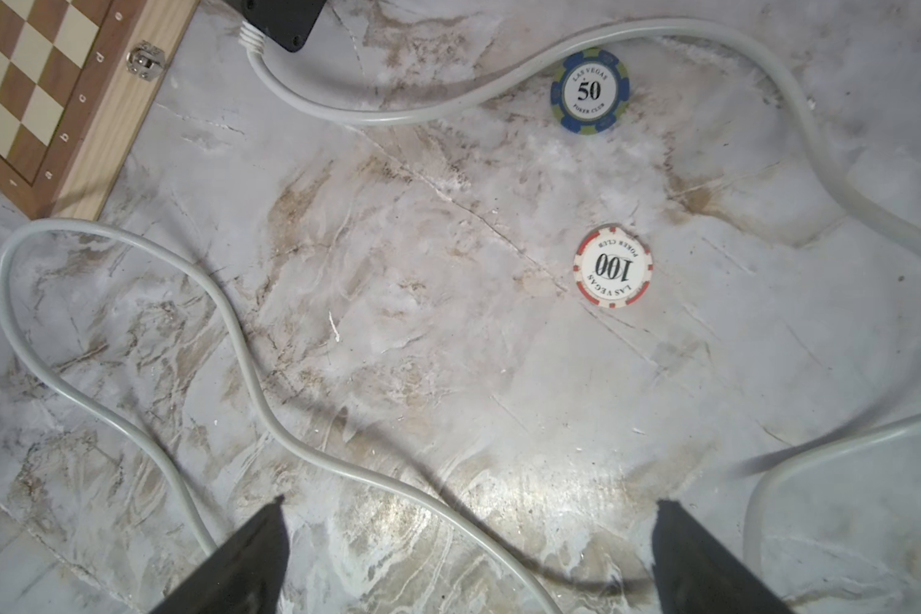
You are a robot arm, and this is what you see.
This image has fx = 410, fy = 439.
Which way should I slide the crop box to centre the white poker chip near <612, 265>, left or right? right
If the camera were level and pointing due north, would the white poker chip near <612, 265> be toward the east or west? east
